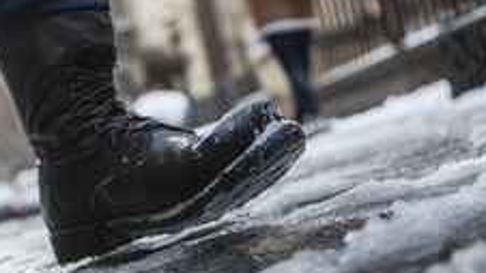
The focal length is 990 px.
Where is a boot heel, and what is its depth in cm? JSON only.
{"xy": [82, 243], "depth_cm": 114.9}
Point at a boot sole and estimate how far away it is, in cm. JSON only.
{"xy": [201, 205], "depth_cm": 104.6}
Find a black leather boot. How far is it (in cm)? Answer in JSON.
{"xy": [123, 145], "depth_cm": 108.9}
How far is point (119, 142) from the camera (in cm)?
109.1
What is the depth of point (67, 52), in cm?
109.1
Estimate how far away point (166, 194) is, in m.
1.052
